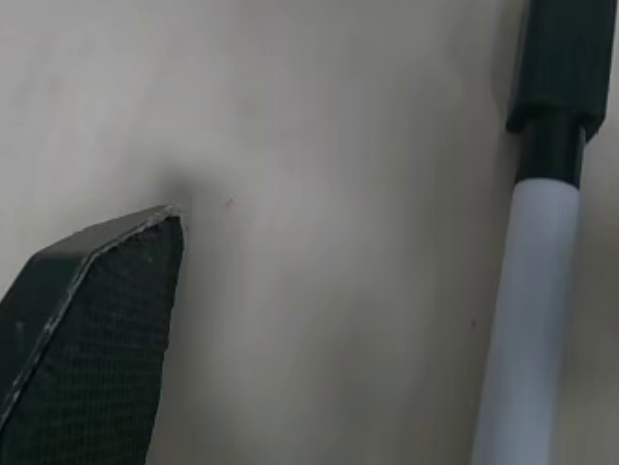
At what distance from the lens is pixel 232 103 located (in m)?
0.109

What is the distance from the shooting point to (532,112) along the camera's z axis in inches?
3.92

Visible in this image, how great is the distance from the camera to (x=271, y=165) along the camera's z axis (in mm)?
105

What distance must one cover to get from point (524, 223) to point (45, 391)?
0.062 metres

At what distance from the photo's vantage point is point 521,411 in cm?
9.0

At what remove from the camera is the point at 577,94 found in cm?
9.8

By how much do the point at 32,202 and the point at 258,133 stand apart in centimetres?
3.3

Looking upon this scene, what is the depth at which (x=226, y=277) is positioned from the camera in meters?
0.101

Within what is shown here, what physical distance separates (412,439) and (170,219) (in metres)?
0.043

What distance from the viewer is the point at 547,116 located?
0.099 m

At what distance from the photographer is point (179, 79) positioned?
111 millimetres

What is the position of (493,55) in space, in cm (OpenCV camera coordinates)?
(2.7, -2.6, 10.5)

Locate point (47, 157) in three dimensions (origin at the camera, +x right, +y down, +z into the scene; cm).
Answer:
(-3.8, -1.1, 11.0)

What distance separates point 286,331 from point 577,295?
0.125 feet

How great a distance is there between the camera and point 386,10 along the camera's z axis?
0.110 metres

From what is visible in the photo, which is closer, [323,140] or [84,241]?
[84,241]

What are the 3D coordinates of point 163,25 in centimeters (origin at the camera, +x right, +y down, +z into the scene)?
(-2.3, -3.2, 11.5)

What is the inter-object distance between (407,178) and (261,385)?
1.32 inches

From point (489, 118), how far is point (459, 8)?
1.9 centimetres
